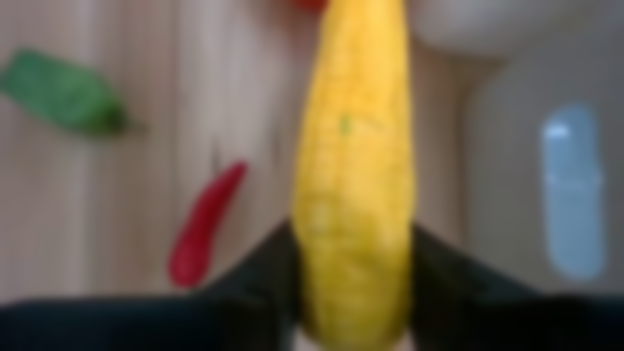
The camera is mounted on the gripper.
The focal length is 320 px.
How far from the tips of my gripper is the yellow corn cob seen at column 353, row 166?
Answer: roughly 35 millimeters
